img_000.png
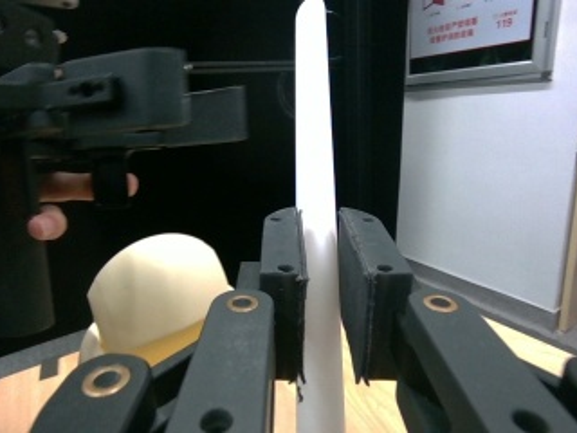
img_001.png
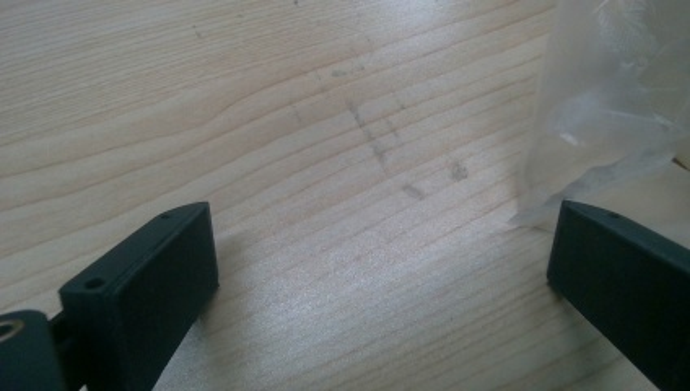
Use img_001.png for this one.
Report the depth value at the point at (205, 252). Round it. Approximately 3 inches
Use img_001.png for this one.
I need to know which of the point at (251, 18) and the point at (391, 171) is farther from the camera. The point at (251, 18)
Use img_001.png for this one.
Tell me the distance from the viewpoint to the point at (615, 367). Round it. Approximately 4 inches
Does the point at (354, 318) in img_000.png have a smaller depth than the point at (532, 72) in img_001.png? Yes
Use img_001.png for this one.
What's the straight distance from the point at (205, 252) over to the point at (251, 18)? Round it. Approximately 4 inches
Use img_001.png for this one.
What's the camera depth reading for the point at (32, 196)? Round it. Approximately 5 inches
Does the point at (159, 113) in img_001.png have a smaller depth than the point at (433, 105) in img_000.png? Yes
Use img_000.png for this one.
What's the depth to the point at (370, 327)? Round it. Approximately 3 inches
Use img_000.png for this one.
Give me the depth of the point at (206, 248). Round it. Approximately 11 inches
